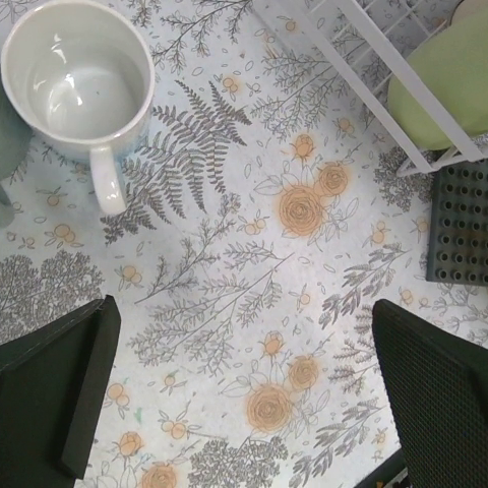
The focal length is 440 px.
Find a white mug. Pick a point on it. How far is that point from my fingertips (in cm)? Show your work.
Where the fingertips would meet: pixel (242, 303), depth ≈ 14.9 cm
White mug: pixel (77, 65), depth ≈ 33.8 cm
Ahead = object depth − fingertip depth = 33.8 − 14.9 = 18.9 cm
Right of the fingertips ≈ -13.1 cm
Down from the fingertips ≈ -16.1 cm
Straight-line distance = √(ahead² + right² + down²) = √(18.9² + (-13.1)² + (-16.1)²) = 28.1 cm
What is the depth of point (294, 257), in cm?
38.0
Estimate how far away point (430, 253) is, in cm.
40.5
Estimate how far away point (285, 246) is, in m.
0.378
